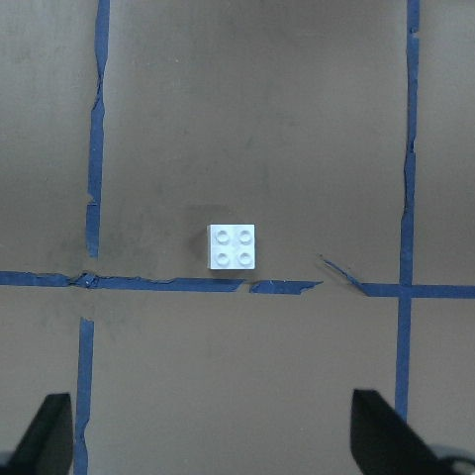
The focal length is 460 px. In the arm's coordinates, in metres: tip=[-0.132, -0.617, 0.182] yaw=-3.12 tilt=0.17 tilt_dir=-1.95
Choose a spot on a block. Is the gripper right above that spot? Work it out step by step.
Block: at (231, 241)
Going straight down, the gripper lands at: (177, 331)
Gap right in the image ≈ 0.038 m
Gap up in the image ≈ 0.065 m
Image right, in the arm's axes = (cos(yaw), sin(yaw)) = (cos(-3.12), sin(-3.12)) = (-1.000, -0.022)
Image up, in the arm's axes = (-sin(yaw), cos(yaw)) = (0.022, -1.000)
Move = gap right × image right + gap up × image up = 0.038 × (-1.000, -0.022) + 0.065 × (0.022, -1.000) = (-0.037, -0.066) m
Goal = tip + move = (-0.132, -0.617) + (-0.037, -0.066) = (-0.169, -0.683) m
Distance to move = √((-0.037)² + (-0.066)²) = 0.076 m
Lined up (within 0.02 m)? 0.076 ≥ 0.02, so no
